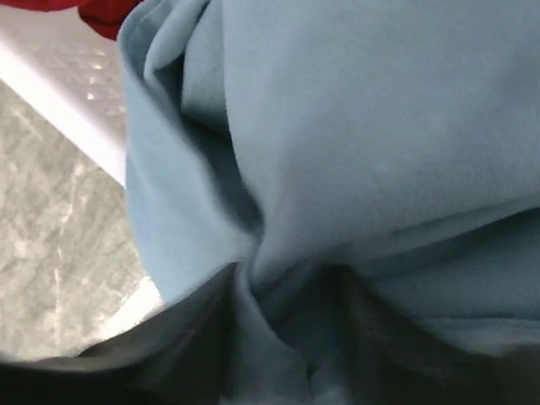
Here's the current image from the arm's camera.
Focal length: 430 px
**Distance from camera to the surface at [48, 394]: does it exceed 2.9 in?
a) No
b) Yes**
a) No

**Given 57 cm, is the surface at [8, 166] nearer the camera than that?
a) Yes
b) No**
a) Yes

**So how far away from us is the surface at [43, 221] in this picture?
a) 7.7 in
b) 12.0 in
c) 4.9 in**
b) 12.0 in

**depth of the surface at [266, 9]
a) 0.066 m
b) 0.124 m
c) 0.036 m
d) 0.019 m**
b) 0.124 m

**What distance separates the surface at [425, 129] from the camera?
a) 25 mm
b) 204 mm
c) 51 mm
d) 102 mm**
d) 102 mm

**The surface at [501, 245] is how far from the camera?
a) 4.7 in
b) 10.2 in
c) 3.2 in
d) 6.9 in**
a) 4.7 in

